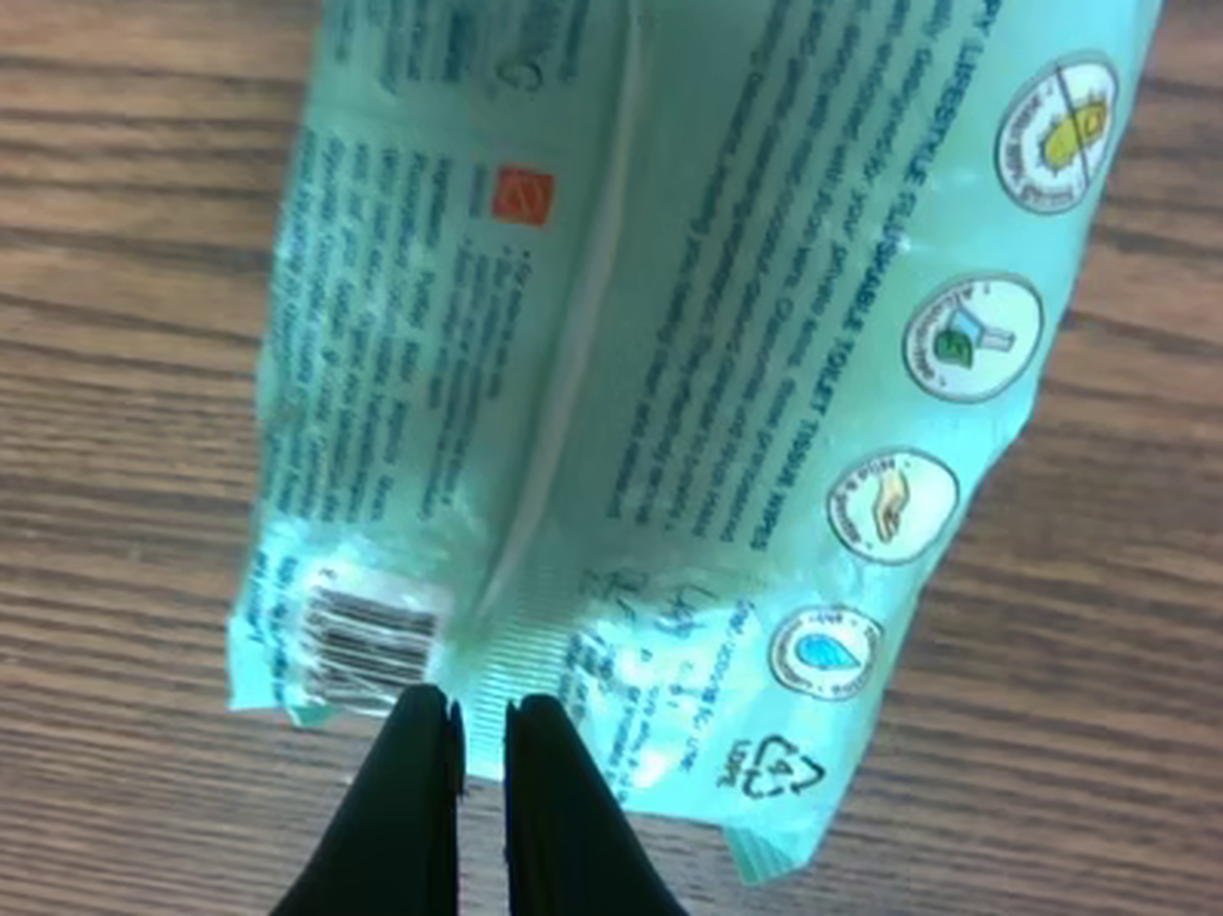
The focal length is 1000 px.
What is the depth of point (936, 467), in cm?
9.6
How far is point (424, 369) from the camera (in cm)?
9.9
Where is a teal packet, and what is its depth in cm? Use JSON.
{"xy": [718, 105], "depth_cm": 8.5}
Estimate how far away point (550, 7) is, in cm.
8.4
